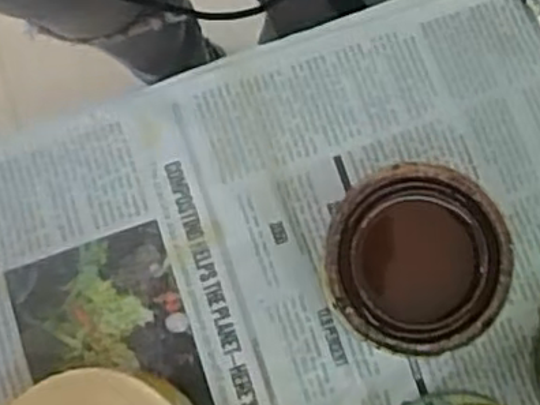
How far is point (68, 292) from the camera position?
0.388m

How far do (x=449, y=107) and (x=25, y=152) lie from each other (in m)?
0.202

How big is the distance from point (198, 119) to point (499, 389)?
0.615ft

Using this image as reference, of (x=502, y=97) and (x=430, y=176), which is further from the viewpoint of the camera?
(x=502, y=97)

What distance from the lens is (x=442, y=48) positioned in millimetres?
399

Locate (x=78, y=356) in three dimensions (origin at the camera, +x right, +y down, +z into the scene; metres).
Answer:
(-0.084, 0.068, 0.388)

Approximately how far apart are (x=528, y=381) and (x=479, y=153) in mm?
107

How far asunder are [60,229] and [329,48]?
152mm

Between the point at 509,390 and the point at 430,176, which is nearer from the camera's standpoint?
the point at 430,176

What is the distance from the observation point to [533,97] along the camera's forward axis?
0.390 m

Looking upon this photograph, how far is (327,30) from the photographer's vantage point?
40.7 cm

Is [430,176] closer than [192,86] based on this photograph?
Yes

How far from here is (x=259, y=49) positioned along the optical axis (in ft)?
1.334

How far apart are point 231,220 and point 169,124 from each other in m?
0.054

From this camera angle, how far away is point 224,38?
1233 mm

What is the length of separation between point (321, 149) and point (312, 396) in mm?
113

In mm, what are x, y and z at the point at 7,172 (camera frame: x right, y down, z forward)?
(-121, -15, 401)

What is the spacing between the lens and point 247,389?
1.246 ft

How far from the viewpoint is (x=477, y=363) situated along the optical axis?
37.7 centimetres

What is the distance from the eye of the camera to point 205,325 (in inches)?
15.17

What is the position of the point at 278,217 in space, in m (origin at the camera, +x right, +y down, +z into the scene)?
(0.004, 0.007, 0.387)
